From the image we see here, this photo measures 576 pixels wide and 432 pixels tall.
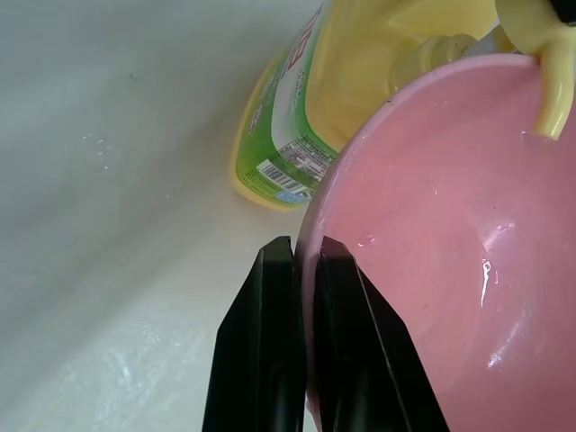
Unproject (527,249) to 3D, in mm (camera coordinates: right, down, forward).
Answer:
(104, 15, 150)

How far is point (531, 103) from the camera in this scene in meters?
0.11

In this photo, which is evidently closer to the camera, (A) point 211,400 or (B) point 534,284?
(A) point 211,400

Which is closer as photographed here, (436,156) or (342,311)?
(342,311)

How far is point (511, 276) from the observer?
151 mm

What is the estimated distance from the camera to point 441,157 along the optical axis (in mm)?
126

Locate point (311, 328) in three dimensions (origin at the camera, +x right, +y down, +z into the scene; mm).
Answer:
(6, 23, 73)

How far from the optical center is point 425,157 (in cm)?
12.3

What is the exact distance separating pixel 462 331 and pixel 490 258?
0.03 metres

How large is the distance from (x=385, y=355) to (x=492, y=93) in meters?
0.08

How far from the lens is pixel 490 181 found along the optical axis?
0.453 ft

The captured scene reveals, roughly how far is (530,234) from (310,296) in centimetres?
12.3

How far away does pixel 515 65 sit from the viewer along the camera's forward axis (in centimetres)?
9.4

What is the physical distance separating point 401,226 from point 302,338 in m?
0.09

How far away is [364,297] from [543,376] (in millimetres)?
133

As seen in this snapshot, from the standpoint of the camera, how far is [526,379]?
0.487 ft

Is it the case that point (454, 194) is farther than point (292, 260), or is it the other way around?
point (454, 194)

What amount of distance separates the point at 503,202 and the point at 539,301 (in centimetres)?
4.8

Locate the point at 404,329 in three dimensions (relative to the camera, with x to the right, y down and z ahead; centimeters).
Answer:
(2.3, 2.2, 6.7)

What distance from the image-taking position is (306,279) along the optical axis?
7.5cm

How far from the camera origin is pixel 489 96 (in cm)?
10.3
